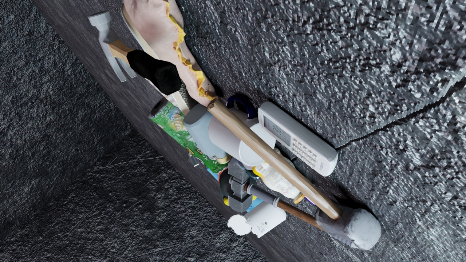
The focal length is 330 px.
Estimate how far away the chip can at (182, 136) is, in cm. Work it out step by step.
Opposite edges: (155, 105), (225, 167)
Actual size across the view ≈ 22.4 cm
Apparent size = sqrt((225 - 155)^2 + (167 - 105)^2) = 94 px
Depth = focal length * actual size / apparent size = 330 * 22.4 / 94 = 78.6 cm
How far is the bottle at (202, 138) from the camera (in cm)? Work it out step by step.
Opposite edges: (191, 108), (226, 163)
Actual size across the view ≈ 14.2 cm
Apparent size = sqrt((226 - 191)^2 + (163 - 108)^2) = 65 px
Depth = focal length * actual size / apparent size = 330 * 14.2 / 65 = 72.1 cm
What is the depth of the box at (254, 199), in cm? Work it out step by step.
Opposite edges: (206, 169), (259, 203)
Actual size across the view ≈ 20.2 cm
Apparent size = sqrt((259 - 206)^2 + (203 - 169)^2) = 63 px
Depth = focal length * actual size / apparent size = 330 * 20.2 / 63 = 105.8 cm
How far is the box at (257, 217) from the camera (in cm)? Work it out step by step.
Opposite edges: (234, 232), (283, 209)
Actual size across the view ≈ 15.2 cm
Apparent size = sqrt((283 - 234)^2 + (232 - 209)^2) = 54 px
Depth = focal length * actual size / apparent size = 330 * 15.2 / 54 = 92.9 cm
